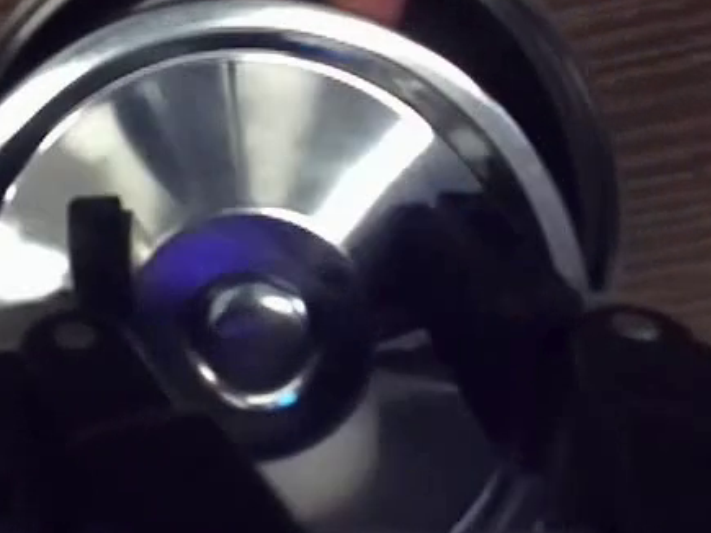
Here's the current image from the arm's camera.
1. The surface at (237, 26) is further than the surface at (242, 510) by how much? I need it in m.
0.06 m.
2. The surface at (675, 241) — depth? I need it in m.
0.22 m.
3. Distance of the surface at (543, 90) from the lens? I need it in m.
0.18 m.
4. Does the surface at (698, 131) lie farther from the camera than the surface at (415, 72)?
Yes.
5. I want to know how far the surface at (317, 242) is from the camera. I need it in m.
0.16 m.
